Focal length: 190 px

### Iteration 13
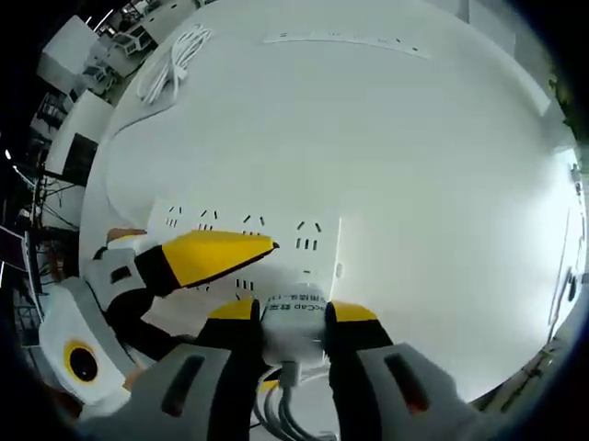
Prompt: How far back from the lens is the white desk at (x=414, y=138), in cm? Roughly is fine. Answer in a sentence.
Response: It's roughly 17 cm from the lens.


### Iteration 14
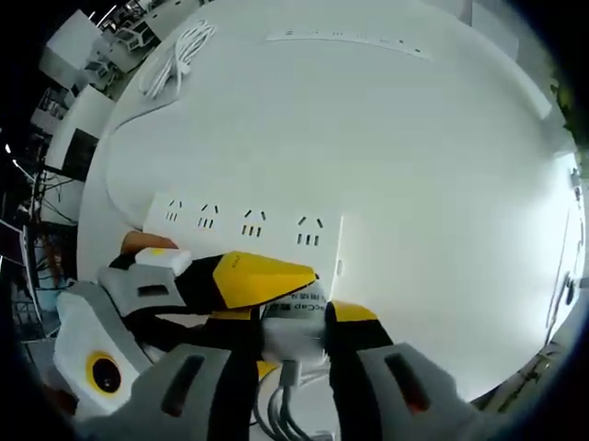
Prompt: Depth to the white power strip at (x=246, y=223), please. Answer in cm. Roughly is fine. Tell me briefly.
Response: Roughly 15 cm from the viewpoint.

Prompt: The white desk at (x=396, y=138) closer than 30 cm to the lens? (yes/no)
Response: yes

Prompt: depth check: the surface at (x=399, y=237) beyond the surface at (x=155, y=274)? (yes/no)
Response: yes

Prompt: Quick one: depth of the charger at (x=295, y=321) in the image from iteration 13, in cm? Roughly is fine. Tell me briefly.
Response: Around 8 cm.

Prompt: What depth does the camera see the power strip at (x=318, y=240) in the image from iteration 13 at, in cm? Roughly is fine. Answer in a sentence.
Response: It's roughly 15 cm from the lens.

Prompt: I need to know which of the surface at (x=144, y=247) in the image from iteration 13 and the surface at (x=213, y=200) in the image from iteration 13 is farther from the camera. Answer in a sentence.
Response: The surface at (x=213, y=200) in the image from iteration 13 is more distant.

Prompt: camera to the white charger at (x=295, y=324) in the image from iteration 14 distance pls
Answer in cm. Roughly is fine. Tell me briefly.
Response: 8 cm.

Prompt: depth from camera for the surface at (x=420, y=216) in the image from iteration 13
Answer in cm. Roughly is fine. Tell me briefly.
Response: 16 cm or so.

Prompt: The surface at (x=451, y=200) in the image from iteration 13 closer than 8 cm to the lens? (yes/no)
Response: no

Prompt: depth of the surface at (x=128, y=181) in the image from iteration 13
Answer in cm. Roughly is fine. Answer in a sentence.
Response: It's about 23 cm away.

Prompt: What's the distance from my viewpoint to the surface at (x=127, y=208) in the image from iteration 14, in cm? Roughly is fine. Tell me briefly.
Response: 21 cm, roughly.

